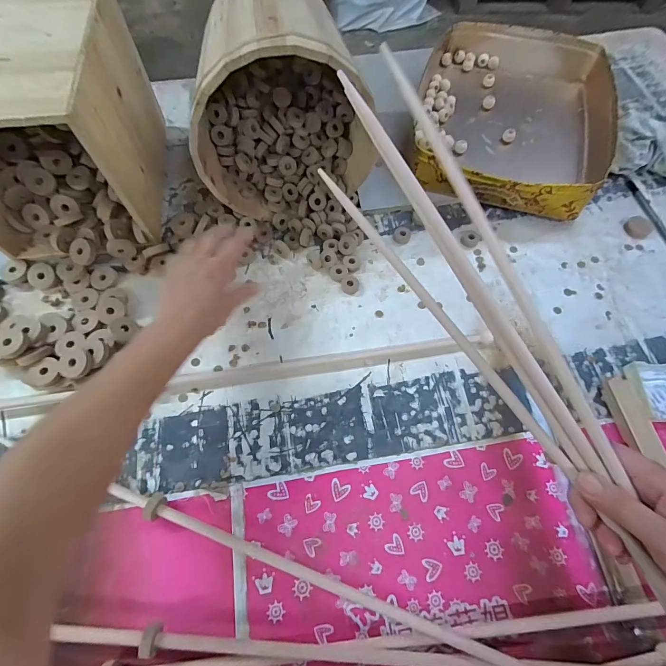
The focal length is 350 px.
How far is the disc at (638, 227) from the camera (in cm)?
53.6
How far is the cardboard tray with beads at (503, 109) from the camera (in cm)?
58.7
